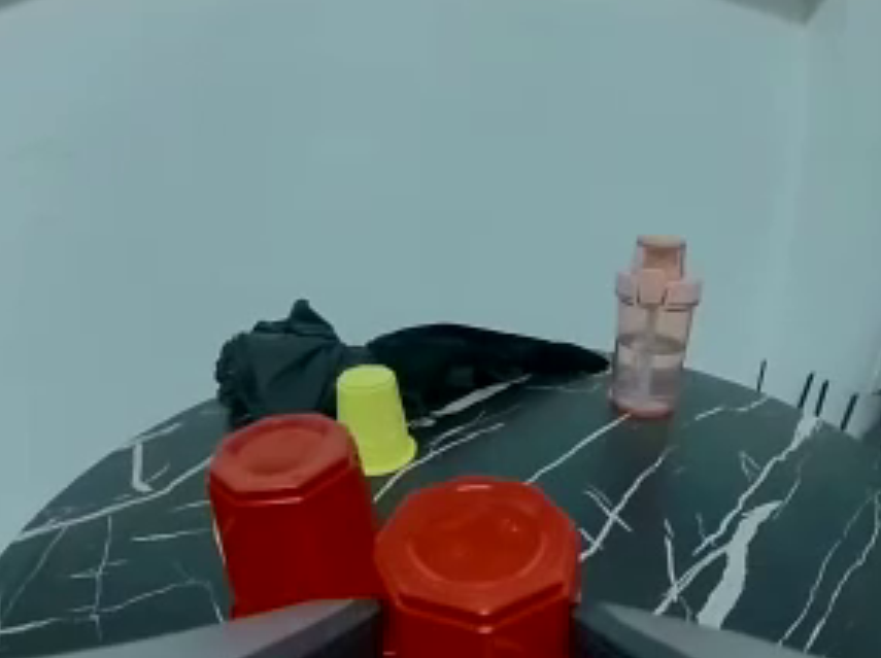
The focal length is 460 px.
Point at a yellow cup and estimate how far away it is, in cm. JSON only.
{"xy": [369, 396], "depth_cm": 37.2}
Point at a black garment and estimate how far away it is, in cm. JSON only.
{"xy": [273, 369], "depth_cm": 43.6}
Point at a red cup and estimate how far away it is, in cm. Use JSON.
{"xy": [480, 560], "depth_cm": 10.3}
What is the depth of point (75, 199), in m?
0.556
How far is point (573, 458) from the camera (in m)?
0.405
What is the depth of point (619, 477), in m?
0.378
